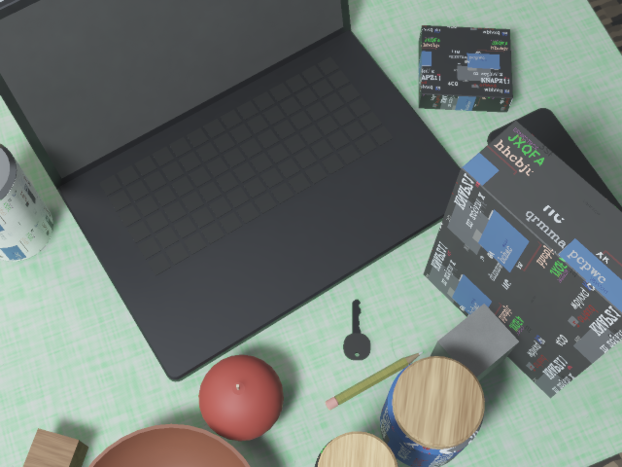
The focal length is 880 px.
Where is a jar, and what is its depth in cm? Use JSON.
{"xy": [431, 412], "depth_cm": 65.9}
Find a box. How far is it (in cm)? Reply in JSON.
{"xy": [465, 69], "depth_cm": 86.5}
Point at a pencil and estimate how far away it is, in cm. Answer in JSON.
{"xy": [370, 381], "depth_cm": 76.5}
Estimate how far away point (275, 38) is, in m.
0.851
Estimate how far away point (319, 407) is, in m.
0.764
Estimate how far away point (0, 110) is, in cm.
87.7
